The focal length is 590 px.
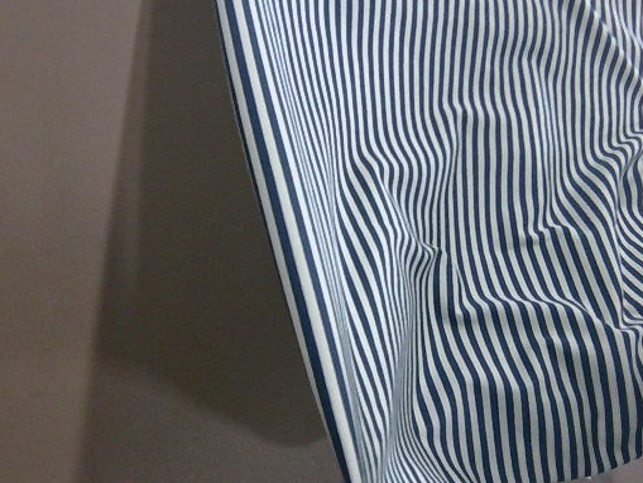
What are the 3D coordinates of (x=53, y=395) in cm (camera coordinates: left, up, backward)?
(10.0, -5.8, -22.2)

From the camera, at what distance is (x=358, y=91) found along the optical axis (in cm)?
26.9

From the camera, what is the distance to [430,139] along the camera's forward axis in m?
0.283

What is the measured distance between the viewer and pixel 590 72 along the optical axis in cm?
32.5

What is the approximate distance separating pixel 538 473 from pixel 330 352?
14.6 cm

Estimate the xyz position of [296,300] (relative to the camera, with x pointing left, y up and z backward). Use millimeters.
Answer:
(7, -16, -162)

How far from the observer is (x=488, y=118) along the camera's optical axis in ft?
0.970

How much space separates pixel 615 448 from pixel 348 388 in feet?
0.530

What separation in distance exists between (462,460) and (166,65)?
8.18 inches

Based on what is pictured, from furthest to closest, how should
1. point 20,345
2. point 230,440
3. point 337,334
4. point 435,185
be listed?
point 435,185, point 230,440, point 20,345, point 337,334

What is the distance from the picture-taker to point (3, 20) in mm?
225

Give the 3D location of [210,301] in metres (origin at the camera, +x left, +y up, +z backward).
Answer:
(0.047, -0.025, -0.247)

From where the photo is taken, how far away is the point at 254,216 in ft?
0.845

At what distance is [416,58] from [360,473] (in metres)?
0.202

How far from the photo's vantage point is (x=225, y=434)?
0.802 ft

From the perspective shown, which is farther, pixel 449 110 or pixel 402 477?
pixel 449 110

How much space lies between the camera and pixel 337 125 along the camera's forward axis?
25.9cm

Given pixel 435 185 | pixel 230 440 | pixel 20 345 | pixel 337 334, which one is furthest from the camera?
pixel 435 185

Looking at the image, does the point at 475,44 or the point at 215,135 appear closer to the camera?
the point at 215,135

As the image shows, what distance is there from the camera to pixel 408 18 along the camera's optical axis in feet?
0.938

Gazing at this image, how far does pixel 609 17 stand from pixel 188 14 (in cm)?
24.1

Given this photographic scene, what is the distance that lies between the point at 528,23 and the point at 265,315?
0.684ft
